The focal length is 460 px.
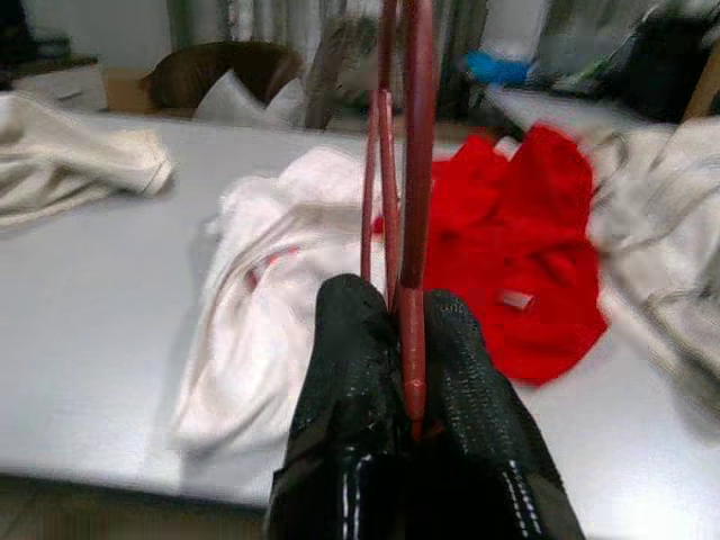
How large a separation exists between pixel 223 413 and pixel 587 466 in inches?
8.04

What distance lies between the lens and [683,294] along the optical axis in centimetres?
37.3

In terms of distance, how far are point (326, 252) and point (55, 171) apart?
325mm

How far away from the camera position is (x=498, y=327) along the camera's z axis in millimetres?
337

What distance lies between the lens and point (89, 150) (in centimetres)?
51.1

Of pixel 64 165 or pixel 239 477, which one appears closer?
pixel 239 477

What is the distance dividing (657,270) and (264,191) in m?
0.366

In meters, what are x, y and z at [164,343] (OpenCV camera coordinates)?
(-0.132, 0.053, 0.320)

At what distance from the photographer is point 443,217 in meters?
0.478

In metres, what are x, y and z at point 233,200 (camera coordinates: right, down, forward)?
(-0.119, -0.064, 0.447)

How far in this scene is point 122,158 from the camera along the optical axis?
0.524m

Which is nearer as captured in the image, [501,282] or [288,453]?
[288,453]

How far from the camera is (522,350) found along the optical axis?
1.050 feet

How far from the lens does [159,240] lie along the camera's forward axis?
0.449 metres

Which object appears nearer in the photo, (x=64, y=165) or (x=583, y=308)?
(x=583, y=308)

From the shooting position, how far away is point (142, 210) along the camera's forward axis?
1.658ft

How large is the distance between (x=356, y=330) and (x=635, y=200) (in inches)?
18.59
